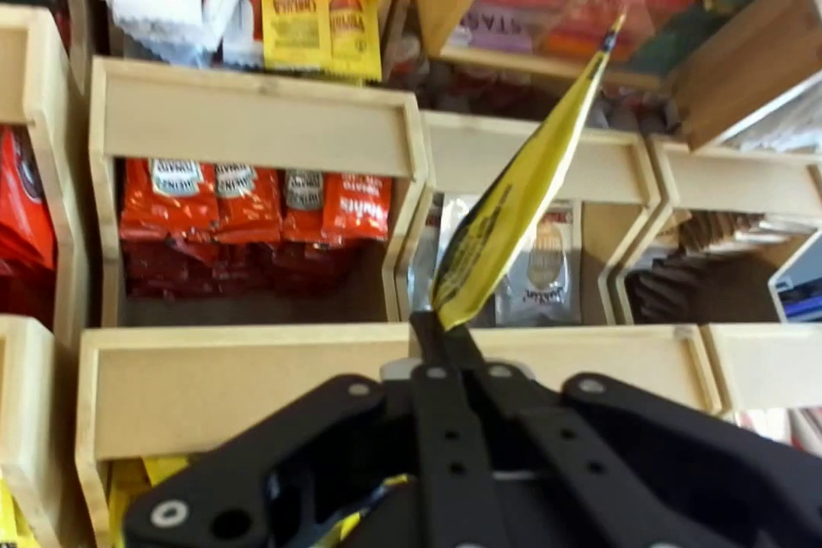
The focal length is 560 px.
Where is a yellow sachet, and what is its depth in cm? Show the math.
Position in the image: (302, 55)
Edge pixels: (263, 35), (329, 35)
Apparent span = 329 - 263 = 66 px
True span ≈ 3.9 cm
Depth = focal length * true span / apparent span = 560 * 3.9 / 66 = 33.1 cm
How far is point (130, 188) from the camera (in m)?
0.273
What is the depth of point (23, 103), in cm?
22.1
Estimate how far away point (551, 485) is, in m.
0.090
